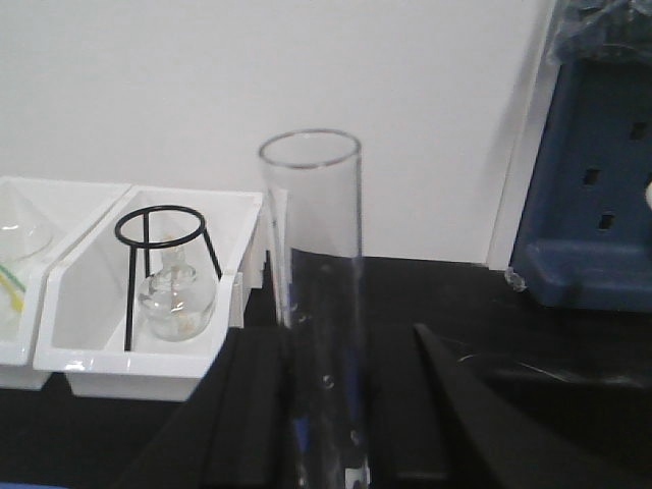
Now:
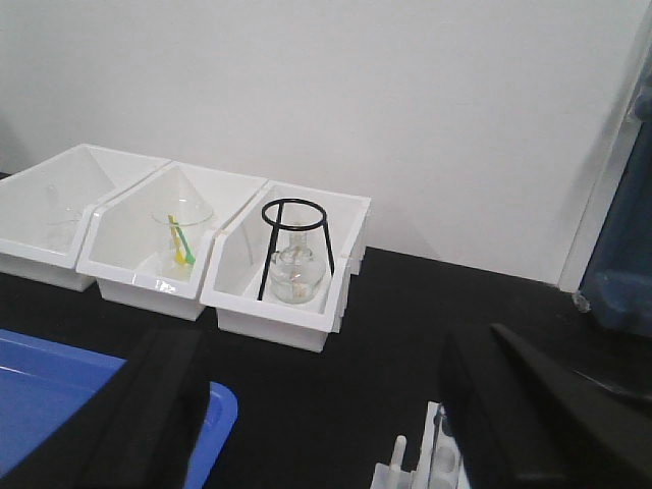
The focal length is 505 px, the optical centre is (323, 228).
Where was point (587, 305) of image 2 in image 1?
[522, 282]
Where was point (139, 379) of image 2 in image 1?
on the gripper
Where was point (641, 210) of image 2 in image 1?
[566, 168]
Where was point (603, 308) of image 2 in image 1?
[540, 283]
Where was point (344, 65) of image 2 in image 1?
[206, 31]
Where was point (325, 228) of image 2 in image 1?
[206, 238]
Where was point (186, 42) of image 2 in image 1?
out of view
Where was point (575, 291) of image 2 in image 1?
[506, 268]
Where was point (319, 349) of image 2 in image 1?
hidden
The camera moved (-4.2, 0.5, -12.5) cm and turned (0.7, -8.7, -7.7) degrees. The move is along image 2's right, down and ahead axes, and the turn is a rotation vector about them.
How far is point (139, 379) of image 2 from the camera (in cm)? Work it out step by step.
Same point in image 1: it moves with the camera, so can't triangulate
Depth by eye ≈ 9.0 cm
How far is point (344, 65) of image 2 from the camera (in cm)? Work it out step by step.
Same point in image 1: (206, 31)
Lens distortion: small
Corrected for the turn = (206, 31) rotated by (-0.7, 8.7, 7.7) degrees = (311, 33)
Shift in x = 311 - 344 = -33 px
Pixels from centre = 311 - 323 = -12 px
Depth = (focal length × move right - pixels from centre × move ahead) / shift = (505 × (-4.2) - (-12) × (-12.5)) / (-33) = (-2121 - 150) / (-33) = -2271 / (-33) = 68.8 cm
